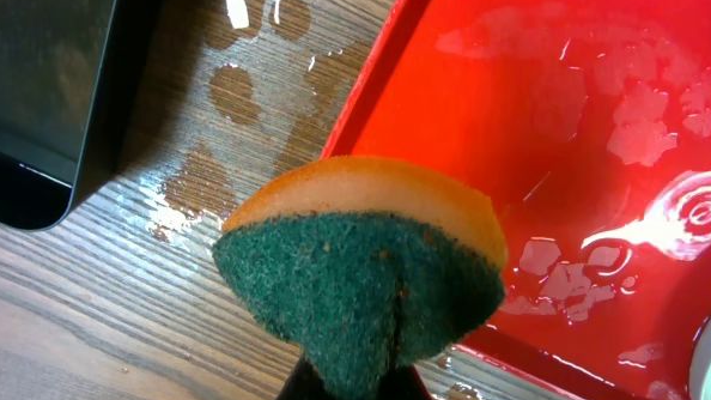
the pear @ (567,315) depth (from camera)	no pear visible
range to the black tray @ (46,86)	0.187 m
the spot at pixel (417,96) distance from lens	0.183 m
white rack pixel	white rack not found
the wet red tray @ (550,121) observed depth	0.184 m
